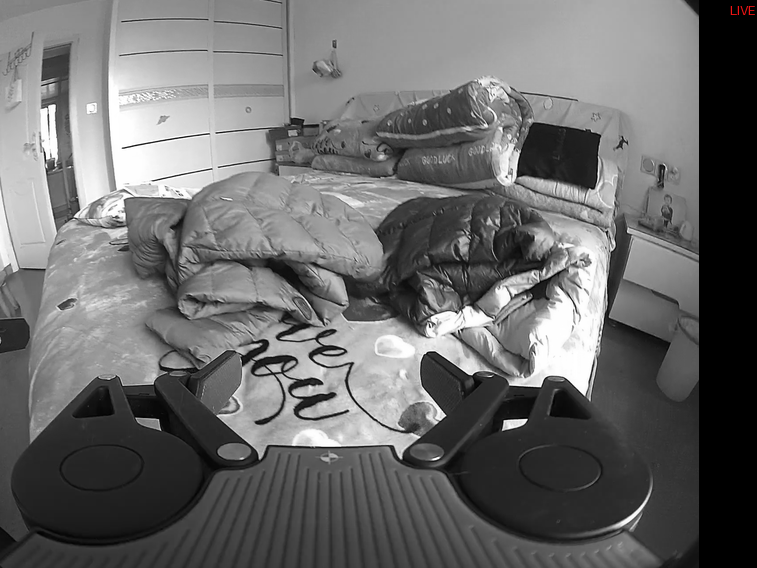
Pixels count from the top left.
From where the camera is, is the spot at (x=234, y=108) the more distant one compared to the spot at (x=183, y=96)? Yes.
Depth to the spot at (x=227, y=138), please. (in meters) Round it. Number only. 2.7
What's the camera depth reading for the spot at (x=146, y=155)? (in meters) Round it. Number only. 2.2
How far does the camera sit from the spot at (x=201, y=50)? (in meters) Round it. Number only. 2.2
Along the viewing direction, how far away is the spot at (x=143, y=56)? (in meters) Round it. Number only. 1.8
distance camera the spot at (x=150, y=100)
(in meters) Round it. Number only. 2.0
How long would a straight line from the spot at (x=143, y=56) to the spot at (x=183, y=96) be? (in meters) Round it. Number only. 0.6
